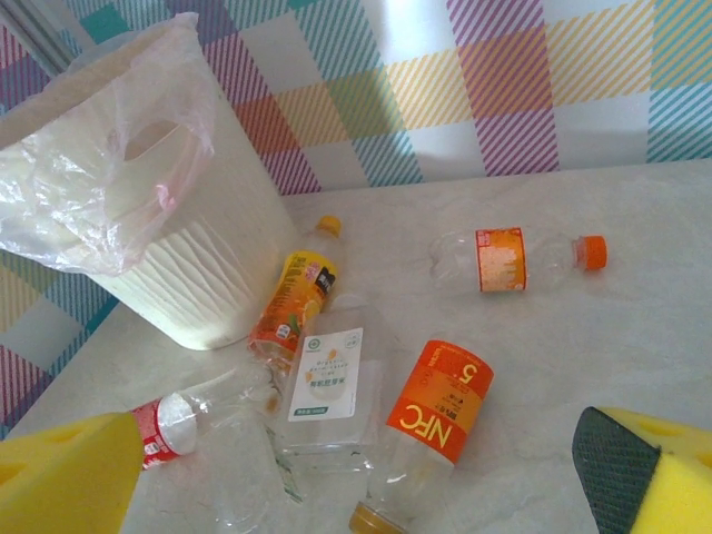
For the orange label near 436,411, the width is 2.2 in.
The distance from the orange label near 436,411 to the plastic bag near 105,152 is 12.6 in.
